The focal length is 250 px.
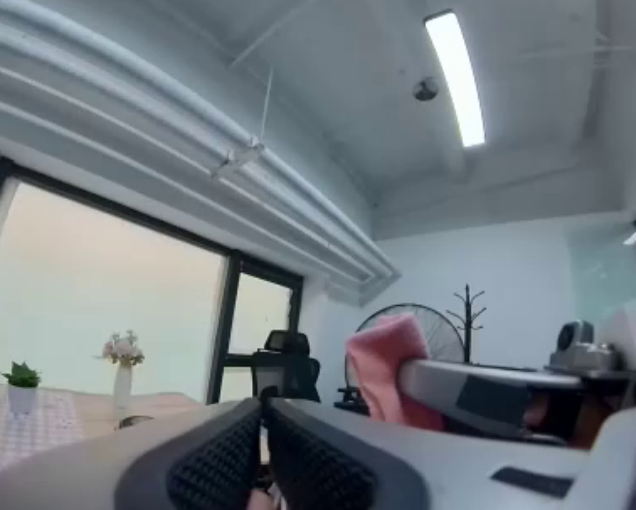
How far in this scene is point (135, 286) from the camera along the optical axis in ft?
4.482

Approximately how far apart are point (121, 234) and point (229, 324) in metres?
1.036

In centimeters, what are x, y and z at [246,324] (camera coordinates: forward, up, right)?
(204.7, -59.0, -59.7)

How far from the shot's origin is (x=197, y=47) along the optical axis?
148.1 cm

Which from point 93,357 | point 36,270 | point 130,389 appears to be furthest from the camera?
point 93,357

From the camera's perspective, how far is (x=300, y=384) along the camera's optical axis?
1723 mm

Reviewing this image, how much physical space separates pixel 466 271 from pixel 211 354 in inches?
106.74

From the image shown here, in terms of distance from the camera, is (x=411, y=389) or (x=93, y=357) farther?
(x=93, y=357)

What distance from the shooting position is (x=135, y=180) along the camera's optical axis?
44.93 inches

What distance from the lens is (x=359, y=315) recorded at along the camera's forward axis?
3245mm

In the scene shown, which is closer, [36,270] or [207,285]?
[36,270]

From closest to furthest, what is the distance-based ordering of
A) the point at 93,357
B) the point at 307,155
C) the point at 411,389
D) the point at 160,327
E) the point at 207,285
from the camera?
the point at 411,389 → the point at 93,357 → the point at 160,327 → the point at 207,285 → the point at 307,155

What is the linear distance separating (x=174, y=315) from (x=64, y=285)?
29.76 inches

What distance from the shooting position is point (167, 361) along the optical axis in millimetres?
1461

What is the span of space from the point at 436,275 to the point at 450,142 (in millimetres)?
1458

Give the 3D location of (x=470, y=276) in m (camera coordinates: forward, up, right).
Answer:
(2.691, -0.216, 1.672)

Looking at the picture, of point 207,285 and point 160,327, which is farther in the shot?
point 207,285

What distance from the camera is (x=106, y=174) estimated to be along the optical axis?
1008 millimetres

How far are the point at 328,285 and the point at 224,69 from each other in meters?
2.184

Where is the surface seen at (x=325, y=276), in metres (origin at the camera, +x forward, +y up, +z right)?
(2.608, -0.222, 0.080)

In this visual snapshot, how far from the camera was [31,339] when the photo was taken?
794mm

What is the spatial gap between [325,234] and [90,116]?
1.850 m

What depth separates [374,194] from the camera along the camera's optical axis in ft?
11.995
